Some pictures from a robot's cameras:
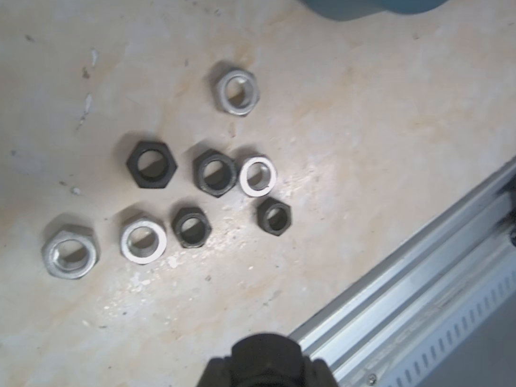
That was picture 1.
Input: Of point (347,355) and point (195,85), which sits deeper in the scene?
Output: Point (347,355).
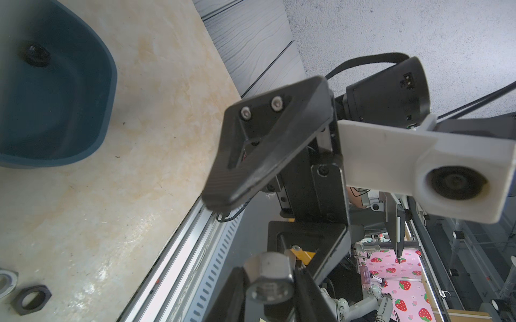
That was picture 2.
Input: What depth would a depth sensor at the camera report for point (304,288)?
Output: 0.07 m.
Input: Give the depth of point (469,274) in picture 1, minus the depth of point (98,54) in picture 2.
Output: 0.10 m.
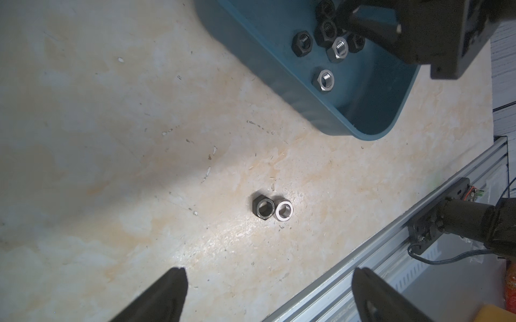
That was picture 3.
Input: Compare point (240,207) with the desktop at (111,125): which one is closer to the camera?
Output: The desktop at (111,125).
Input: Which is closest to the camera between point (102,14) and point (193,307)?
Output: Point (102,14).
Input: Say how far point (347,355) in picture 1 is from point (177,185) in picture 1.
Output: 0.19 m.
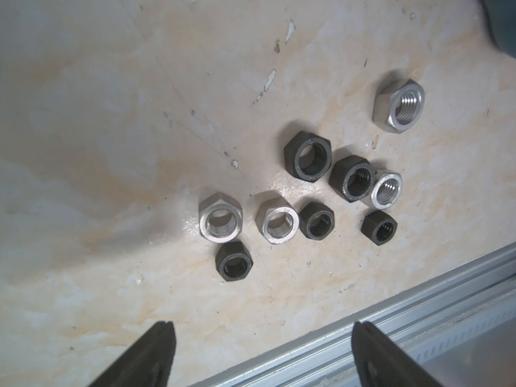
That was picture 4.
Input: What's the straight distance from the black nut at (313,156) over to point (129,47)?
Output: 0.10 m.
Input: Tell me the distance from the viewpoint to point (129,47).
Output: 0.09 m.
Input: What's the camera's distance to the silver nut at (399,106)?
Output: 0.13 m.
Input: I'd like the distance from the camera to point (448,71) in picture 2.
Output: 0.53 m.
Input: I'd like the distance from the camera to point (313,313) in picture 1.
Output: 0.25 m.
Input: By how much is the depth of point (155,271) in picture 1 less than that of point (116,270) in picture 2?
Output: 0.04 m.
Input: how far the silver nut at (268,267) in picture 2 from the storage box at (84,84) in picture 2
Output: 0.31 m.
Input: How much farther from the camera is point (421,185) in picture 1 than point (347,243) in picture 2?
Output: 0.13 m.
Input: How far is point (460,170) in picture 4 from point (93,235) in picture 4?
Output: 0.25 m.
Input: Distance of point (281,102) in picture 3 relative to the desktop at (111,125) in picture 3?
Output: 0.17 m.
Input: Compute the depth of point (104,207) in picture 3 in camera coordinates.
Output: 0.16 m.
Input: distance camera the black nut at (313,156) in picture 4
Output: 0.13 m.
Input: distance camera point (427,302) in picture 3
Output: 0.38 m.
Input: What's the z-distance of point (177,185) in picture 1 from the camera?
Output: 0.19 m.
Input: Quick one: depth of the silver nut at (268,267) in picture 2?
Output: 0.08 m.
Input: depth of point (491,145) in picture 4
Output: 0.17 m.
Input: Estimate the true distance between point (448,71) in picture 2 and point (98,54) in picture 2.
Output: 0.82 m.
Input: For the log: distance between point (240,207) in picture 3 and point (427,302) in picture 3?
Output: 0.47 m.
